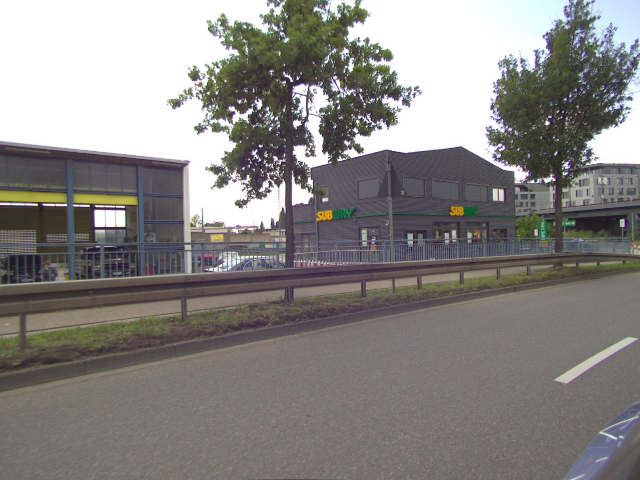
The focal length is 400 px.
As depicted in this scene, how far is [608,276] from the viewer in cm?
1477

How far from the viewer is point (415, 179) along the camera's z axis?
27.3 metres

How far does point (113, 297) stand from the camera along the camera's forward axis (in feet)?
15.5

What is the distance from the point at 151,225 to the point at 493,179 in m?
27.4

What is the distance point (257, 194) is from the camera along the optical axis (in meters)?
7.74

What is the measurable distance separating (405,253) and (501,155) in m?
6.17

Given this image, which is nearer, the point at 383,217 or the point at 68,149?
the point at 68,149

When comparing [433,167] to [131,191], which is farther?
[433,167]

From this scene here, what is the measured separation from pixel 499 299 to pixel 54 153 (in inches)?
711

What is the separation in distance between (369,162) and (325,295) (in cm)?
1908

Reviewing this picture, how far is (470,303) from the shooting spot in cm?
870

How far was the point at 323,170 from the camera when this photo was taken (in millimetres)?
29878

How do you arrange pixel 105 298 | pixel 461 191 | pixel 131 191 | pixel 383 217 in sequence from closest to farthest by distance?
pixel 105 298, pixel 131 191, pixel 383 217, pixel 461 191

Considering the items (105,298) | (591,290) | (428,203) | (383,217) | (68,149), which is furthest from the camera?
(428,203)

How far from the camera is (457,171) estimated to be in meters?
30.7

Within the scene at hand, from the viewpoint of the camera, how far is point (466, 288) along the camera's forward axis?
9867 mm

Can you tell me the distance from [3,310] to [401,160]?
80.2ft

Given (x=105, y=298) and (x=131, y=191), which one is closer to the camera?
(x=105, y=298)

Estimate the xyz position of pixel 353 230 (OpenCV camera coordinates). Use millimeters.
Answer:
(2252, -622, 27888)

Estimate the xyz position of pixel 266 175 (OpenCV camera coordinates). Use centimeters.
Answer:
(-113, -130, 821)

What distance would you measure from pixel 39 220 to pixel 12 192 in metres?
10.5

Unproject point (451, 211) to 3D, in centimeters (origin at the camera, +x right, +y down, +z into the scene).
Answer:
(960, -206, 2996)

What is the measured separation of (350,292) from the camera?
29.9 feet
